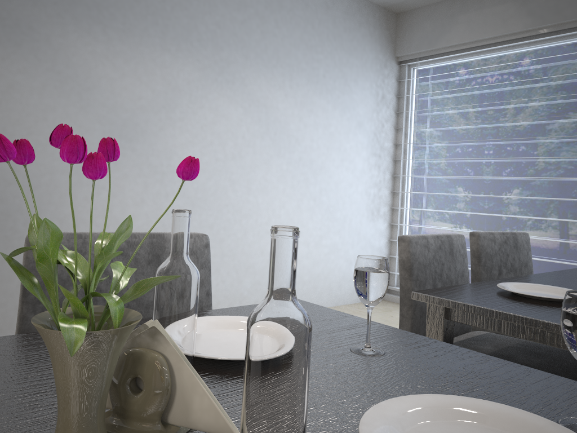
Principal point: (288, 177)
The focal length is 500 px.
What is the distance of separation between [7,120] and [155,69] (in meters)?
0.85

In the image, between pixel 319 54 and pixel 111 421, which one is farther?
pixel 319 54

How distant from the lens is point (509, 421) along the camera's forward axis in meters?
0.50

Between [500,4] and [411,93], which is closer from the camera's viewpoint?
[500,4]

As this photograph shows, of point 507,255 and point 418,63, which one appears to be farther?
point 418,63

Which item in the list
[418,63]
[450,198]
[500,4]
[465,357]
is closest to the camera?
[465,357]

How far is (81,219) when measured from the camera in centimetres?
263

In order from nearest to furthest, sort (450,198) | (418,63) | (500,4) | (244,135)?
(244,135) → (500,4) → (450,198) → (418,63)

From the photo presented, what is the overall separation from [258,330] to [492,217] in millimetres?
3763

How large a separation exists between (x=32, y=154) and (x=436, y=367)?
1.86ft

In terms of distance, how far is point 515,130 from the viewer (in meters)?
3.70

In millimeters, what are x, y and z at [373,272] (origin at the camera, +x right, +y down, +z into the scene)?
(123, 136, 717)

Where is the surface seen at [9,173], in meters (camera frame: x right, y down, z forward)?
(-1.35, -0.02, 2.41)

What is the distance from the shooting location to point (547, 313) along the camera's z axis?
42.7 inches

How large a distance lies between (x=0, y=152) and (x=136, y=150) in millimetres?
2530

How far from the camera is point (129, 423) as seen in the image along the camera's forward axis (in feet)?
1.46

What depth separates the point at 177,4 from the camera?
299 cm

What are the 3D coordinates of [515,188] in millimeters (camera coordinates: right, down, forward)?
(1670, 83, 3668)

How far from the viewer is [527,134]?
363 cm

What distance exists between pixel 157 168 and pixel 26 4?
3.48 ft

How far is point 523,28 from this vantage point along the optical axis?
11.6 feet

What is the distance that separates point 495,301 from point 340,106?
9.44 ft

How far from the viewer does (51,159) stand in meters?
2.53
